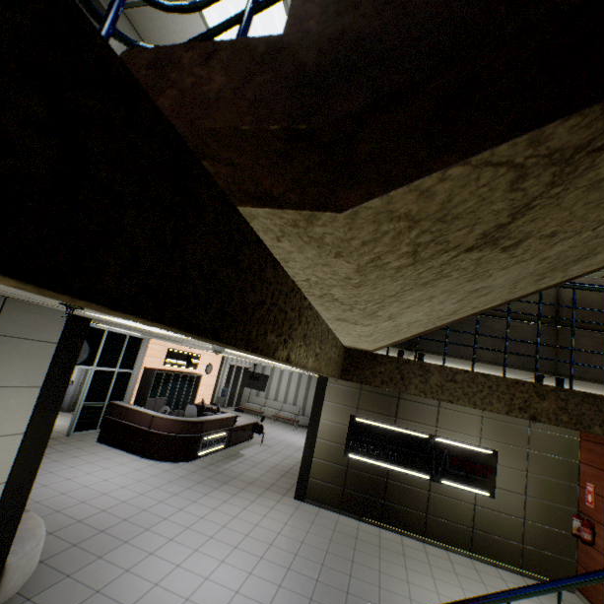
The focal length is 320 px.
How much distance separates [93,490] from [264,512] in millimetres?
3630

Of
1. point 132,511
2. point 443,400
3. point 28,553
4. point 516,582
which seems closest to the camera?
point 443,400

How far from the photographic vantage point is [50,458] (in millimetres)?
7414

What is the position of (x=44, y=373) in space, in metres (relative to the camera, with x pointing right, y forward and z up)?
(-2.82, 3.43, -0.79)

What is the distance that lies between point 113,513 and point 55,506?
976 millimetres

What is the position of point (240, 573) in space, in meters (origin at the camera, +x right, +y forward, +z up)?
(-0.95, 4.83, -4.25)

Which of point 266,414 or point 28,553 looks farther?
point 266,414

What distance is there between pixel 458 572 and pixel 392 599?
2237 mm

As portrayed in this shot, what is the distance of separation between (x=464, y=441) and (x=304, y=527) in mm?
4294

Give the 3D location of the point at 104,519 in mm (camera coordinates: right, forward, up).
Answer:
(-3473, 5462, -3845)

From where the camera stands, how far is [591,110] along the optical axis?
1.99 feet

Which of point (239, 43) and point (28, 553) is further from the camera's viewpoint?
point (28, 553)

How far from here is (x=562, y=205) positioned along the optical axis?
1.01 metres

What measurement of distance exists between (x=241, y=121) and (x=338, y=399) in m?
8.77

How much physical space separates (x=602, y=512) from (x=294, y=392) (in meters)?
16.2

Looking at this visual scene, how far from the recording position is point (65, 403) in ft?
38.2

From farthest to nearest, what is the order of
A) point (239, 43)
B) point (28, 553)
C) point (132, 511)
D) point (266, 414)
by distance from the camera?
point (266, 414)
point (132, 511)
point (28, 553)
point (239, 43)

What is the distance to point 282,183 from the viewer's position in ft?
1.94

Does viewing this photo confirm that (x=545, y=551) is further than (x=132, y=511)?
Yes

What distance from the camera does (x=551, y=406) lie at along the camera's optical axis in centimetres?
244

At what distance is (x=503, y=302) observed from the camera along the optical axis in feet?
8.71

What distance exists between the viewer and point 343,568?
560 cm

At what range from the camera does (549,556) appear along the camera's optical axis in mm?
6769
